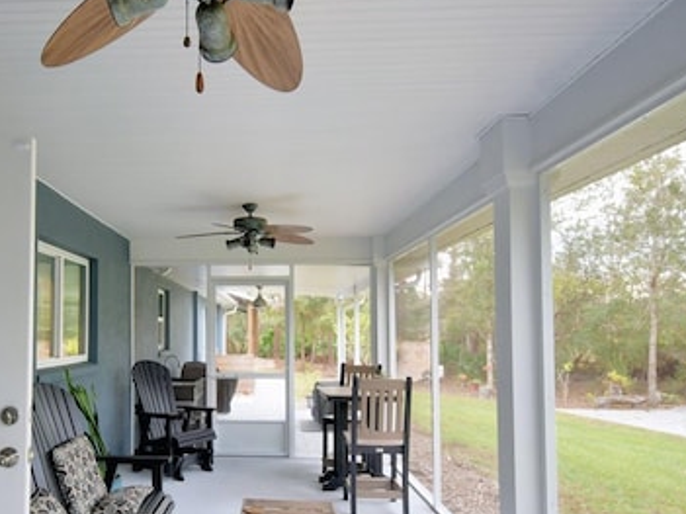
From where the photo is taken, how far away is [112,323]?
16.7ft

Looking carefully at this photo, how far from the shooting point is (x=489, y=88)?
8.37ft

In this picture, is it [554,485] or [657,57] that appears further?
[554,485]

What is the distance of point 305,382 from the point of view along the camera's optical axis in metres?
6.53

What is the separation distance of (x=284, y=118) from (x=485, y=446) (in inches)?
101

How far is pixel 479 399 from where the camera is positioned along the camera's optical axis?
3710 millimetres

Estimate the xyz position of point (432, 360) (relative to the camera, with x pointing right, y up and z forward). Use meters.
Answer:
(0.68, -0.84, 4.48)

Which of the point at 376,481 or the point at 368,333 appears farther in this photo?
the point at 368,333

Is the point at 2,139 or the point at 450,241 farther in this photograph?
the point at 450,241

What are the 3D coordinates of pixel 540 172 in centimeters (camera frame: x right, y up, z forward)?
(88, 38, 282)

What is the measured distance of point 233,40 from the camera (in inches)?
54.0

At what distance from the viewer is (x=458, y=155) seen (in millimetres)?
3459

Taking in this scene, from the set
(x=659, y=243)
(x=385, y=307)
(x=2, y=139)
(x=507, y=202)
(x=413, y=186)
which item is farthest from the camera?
(x=385, y=307)

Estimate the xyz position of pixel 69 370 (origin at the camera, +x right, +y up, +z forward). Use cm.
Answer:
(-220, -90, 399)

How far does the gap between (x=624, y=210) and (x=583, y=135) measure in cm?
39

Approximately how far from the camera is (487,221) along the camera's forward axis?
3.88 meters

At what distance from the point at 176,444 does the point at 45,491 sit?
7.72ft

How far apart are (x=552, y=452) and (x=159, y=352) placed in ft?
18.6

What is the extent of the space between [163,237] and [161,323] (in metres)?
2.13

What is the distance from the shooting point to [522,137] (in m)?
2.87

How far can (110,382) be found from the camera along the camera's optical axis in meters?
4.93

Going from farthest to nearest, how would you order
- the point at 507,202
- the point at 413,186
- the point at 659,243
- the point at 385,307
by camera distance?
the point at 385,307
the point at 413,186
the point at 507,202
the point at 659,243

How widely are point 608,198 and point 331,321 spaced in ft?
19.9
